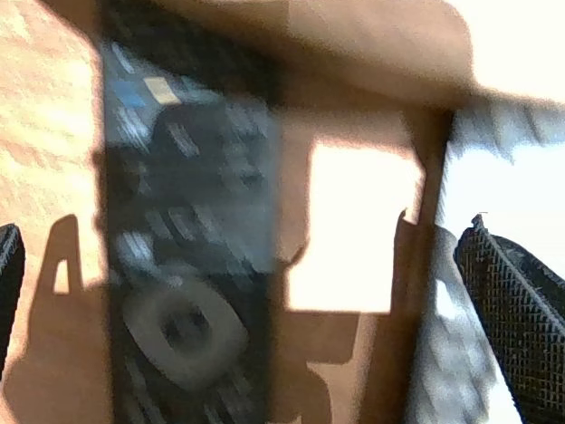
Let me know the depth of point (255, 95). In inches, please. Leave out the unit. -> 6.2
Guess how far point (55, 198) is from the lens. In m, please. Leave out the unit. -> 0.170
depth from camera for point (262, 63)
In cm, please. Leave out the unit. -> 15.6
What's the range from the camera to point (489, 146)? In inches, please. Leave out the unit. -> 6.2
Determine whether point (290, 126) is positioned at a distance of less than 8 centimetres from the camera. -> No
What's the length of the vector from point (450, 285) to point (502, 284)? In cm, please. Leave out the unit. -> 5.6
